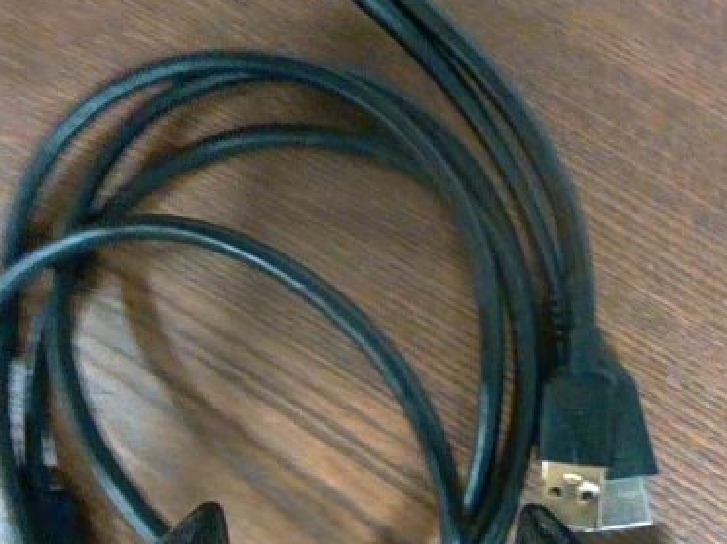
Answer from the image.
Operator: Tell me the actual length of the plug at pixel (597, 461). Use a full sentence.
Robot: Tip to tip, the plug at pixel (597, 461) measures about 4.4 cm.
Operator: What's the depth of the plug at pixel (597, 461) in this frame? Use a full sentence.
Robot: The z-distance from the camera to the plug at pixel (597, 461) is 13.2 cm.
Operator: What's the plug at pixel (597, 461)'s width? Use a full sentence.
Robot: Width-wise, the plug at pixel (597, 461) comes in at 2.2 cm.
